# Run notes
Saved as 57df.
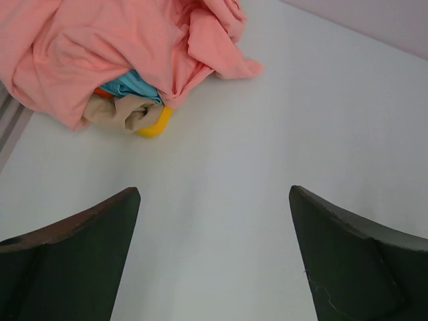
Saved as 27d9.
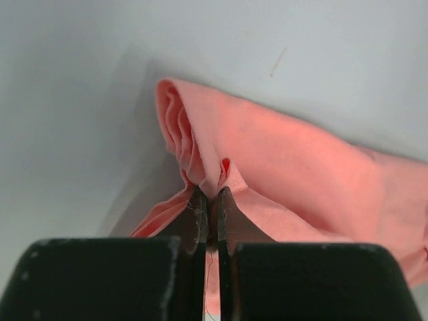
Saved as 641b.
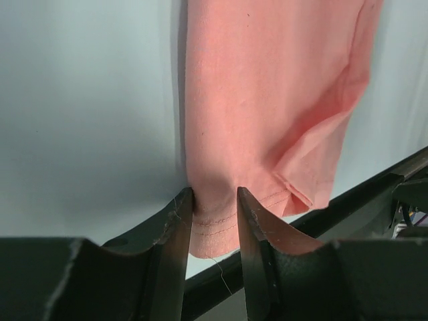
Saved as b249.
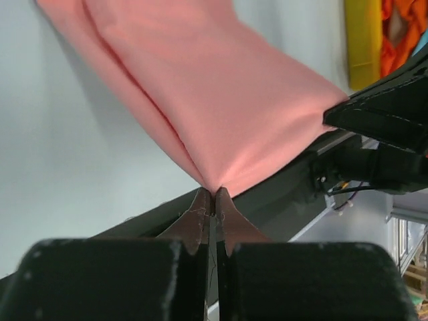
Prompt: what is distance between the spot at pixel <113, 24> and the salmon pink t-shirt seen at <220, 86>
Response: The distance is about 9.7 cm.

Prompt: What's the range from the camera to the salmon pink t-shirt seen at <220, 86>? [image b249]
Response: Somewhere near 20.3 cm.

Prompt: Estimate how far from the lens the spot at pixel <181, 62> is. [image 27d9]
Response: About 15.2 cm.

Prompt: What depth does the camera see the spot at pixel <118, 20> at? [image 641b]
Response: The camera is 10.5 cm from the spot at pixel <118, 20>.

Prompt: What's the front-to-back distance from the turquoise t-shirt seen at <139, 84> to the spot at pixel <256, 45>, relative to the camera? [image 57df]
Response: 19.0 cm more distance.

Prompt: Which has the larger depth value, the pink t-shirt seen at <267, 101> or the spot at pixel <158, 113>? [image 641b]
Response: The pink t-shirt seen at <267, 101> lies farther out.

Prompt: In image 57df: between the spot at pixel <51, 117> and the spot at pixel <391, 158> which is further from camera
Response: The spot at pixel <391, 158> sits farther back.

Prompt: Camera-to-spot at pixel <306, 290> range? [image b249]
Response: The camera is 3.1 cm from the spot at pixel <306, 290>.

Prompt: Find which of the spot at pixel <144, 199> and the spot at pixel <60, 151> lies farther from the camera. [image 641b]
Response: The spot at pixel <144, 199> sits farther back.

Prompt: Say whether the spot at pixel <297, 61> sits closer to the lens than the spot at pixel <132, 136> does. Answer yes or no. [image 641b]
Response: No

